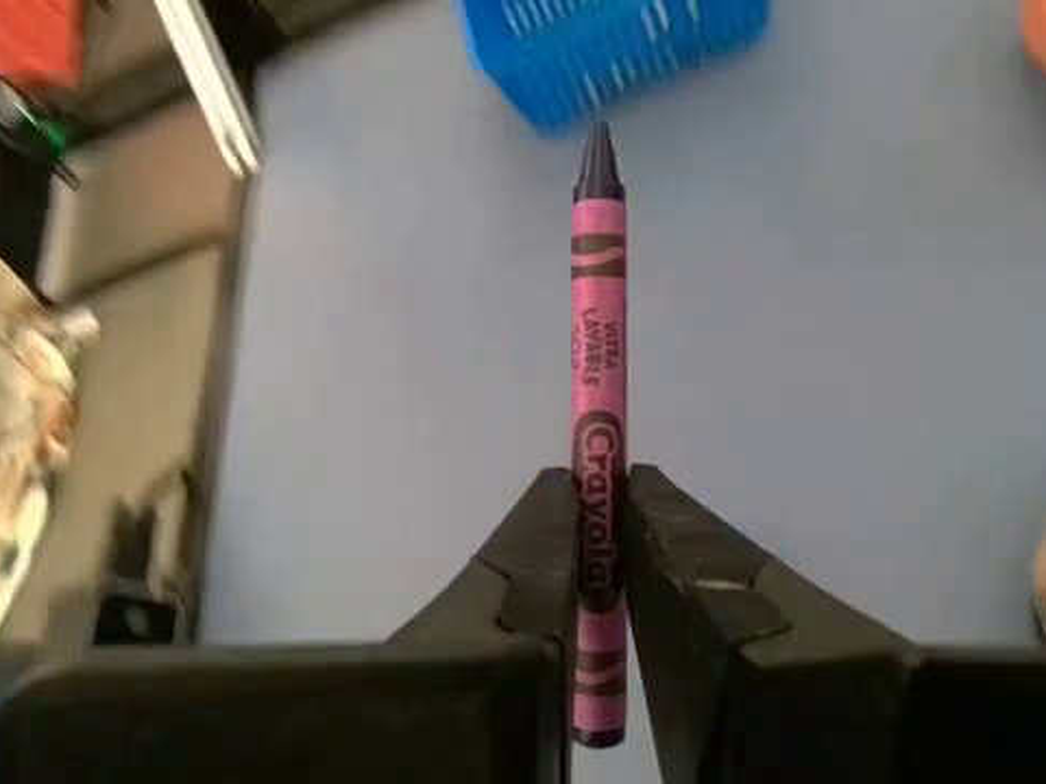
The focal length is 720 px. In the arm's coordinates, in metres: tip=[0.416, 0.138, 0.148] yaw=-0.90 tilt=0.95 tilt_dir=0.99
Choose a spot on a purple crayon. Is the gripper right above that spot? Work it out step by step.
Purple crayon: pixel (598, 373)
Where the gripper would land: (756, 662)
Error right in the image ≈ 0.005 m, ignoring height (the point only appears left of the landing spot because of the viewpoint)
Error up in the image ≈ 0.015 m
Image right, in the arm's axes = (cos(yaw), sin(yaw)) = (cos(-0.90), sin(-0.90)) = (0.622, -0.783)
Image up, in the arm's axes = (-sin(yaw), cos(yaw)) = (0.783, 0.622)
Move = error right × image right + error up × image up = 0.005 × (0.622, -0.783) + 0.015 × (0.783, 0.622) = (0.015, 0.005) m
New position = tip + move = (0.416, 0.138) + (0.015, 0.005) = (0.431, 0.143) m
Length of the move = √(0.015² + 0.005²) = 0.016 m
Lined up (within 0.02 m)? 0.016 < 0.02, so yes
